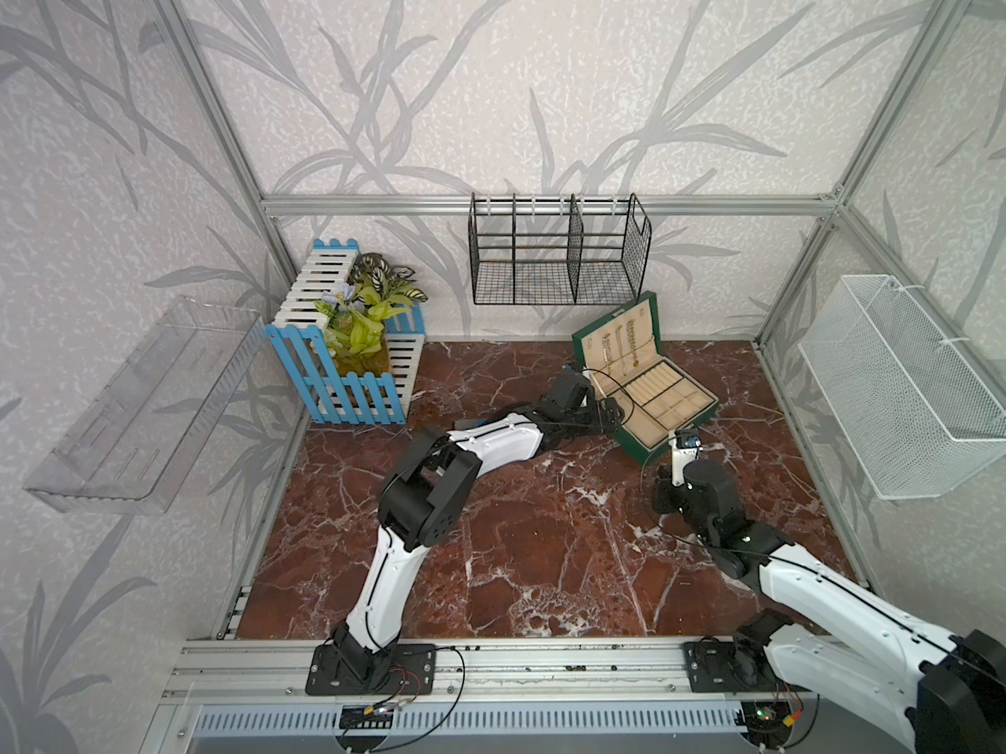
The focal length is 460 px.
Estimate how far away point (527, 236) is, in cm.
105.3
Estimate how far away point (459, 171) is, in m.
0.932
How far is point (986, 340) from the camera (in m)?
0.686
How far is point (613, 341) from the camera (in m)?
1.034
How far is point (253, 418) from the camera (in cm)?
97.5
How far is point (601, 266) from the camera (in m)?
1.123
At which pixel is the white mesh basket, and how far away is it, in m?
(923, 426), 0.635 m
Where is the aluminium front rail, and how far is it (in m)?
(236, 671), 0.763 m
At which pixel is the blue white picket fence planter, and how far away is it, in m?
(298, 337), 0.867 m
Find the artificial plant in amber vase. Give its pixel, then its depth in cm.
(358, 316), 89.9 cm
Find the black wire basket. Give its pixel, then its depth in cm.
(525, 251), 107.8 cm
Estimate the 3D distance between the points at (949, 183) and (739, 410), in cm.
54.9
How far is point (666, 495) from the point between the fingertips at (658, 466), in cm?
10.4
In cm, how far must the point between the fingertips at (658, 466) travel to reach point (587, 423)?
15.2
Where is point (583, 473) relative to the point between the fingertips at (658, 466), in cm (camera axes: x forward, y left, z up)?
12.4, 12.4, -3.8
